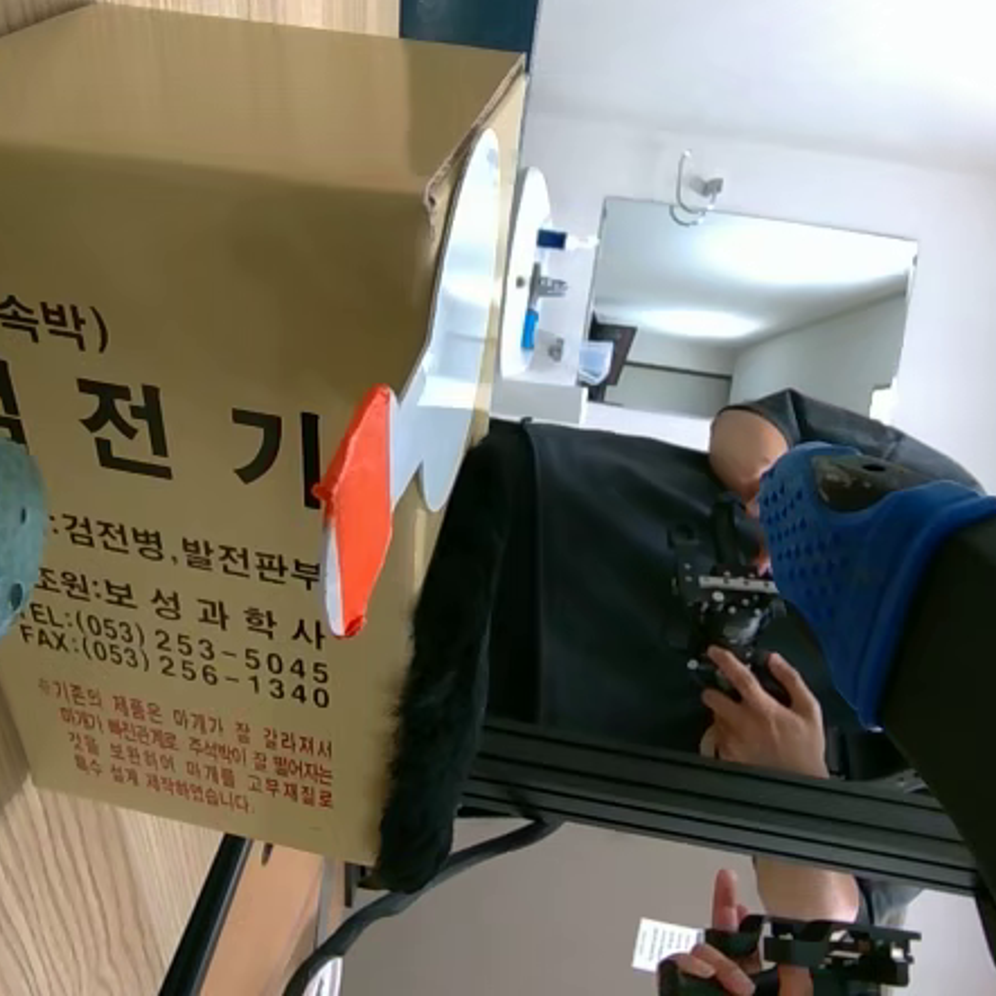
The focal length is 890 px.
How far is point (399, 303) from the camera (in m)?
0.132
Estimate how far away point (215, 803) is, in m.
0.220
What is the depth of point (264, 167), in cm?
12.7
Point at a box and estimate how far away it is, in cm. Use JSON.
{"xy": [134, 366], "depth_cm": 14.8}
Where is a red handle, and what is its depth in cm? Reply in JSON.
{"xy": [352, 512], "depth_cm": 9.6}
